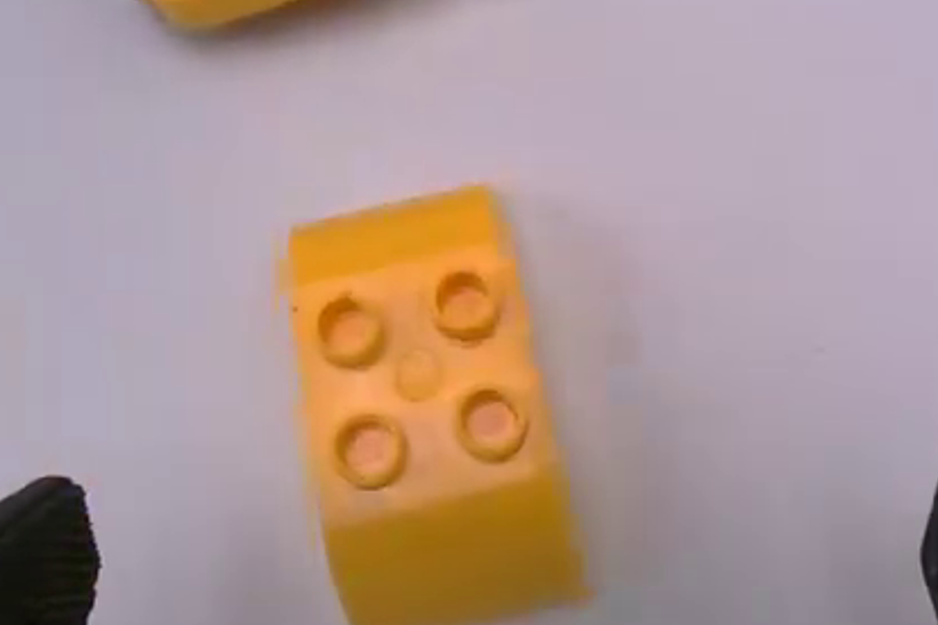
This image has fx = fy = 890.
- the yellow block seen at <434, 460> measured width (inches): 1.2
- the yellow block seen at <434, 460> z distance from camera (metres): 0.113
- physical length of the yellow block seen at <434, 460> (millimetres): 59
